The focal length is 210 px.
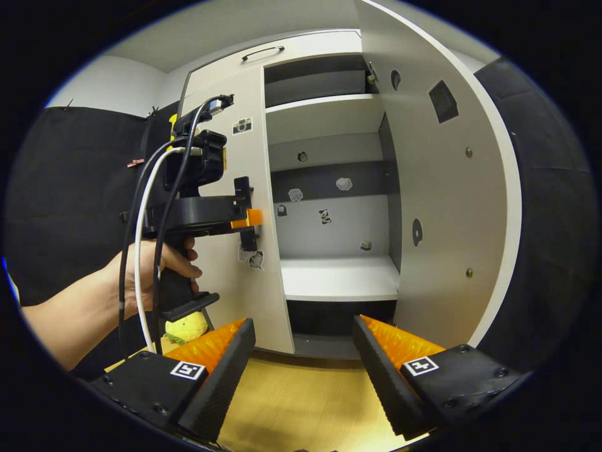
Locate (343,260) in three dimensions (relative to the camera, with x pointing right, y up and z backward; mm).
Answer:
(132, -122, -605)

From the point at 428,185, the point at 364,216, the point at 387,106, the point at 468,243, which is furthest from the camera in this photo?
the point at 364,216

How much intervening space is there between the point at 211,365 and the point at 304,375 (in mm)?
502

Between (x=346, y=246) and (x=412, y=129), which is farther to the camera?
(x=346, y=246)

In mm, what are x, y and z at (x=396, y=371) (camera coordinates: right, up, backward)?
(47, -81, -65)

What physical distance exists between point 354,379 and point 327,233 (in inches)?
20.30

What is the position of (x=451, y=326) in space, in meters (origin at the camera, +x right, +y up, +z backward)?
(0.136, -0.101, -0.120)

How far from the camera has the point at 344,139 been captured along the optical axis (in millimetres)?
578

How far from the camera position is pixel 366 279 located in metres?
0.444

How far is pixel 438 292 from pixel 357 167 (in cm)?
50.9

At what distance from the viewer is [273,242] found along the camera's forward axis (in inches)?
14.19

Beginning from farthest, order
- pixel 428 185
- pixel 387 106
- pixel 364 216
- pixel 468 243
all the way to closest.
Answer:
1. pixel 364 216
2. pixel 387 106
3. pixel 428 185
4. pixel 468 243

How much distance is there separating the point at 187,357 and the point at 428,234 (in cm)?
26.3

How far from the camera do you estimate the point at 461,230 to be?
0.414 feet

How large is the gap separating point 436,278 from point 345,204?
46.3 centimetres

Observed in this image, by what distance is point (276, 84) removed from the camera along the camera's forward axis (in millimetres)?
464

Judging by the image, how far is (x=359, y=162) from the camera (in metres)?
0.581

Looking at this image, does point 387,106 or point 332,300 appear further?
point 332,300

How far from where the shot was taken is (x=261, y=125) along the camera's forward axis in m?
0.332

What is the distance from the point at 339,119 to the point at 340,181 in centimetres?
22.4

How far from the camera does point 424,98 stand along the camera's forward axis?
131mm

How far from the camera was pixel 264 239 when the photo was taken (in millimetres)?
366
